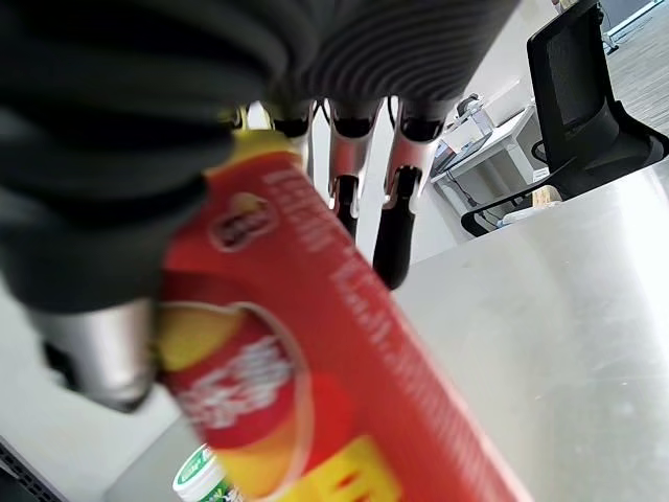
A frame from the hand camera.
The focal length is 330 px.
The distance between the lens and the spot at (297, 160) is 8 centimetres.
The distance between the lens and the spot at (360, 323) is 7 centimetres.
The distance between the lens and the spot at (27, 126) is 4 centimetres.
The distance between the lens and the spot at (607, 418) is 18 centimetres.
The distance between the lens and the spot at (445, 55) is 7 centimetres.
The distance between the lens and the spot at (308, 457) is 7 centimetres.
From where the picture was taken, the spot at (537, 424) is about 21 centimetres away.
